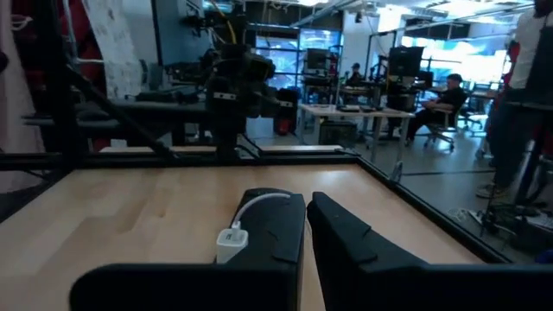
Of point (365, 65) and point (116, 171), the more remote from the camera is point (365, 65).
Weighing point (350, 202) against point (174, 28) for camera distance, the nearer is point (350, 202).
The distance between the lens and point (171, 53) is 100.3 centimeters.
The scene depth at point (174, 189) is 58.1 centimeters.
